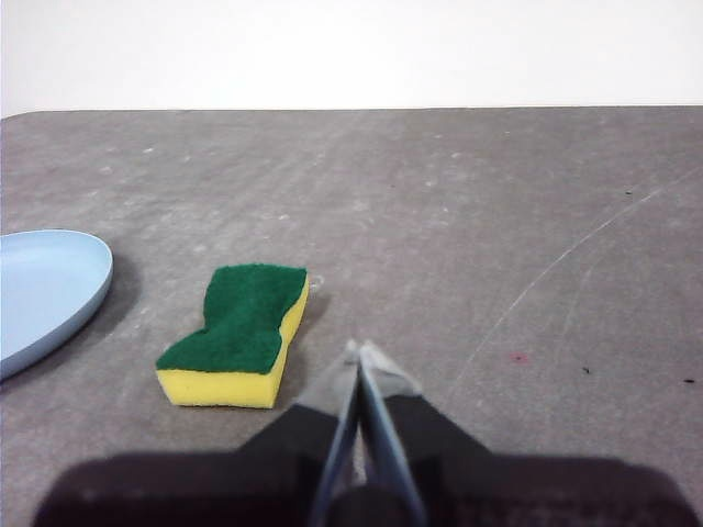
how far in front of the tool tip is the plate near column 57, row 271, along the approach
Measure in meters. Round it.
Close to 0.27 m.

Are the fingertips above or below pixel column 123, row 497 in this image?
In the image, the fingertips are above pixel column 123, row 497.

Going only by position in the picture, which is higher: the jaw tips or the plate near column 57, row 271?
In the picture, the plate near column 57, row 271 appears higher than the jaw tips.

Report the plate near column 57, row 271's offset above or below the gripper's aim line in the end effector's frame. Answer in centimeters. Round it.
The up/down move of the end effector in its own frame that lines it up with the plate near column 57, row 271 is 9 cm down.

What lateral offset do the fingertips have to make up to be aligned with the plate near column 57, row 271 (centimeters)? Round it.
For the plate near column 57, row 271: 25 cm to the left.

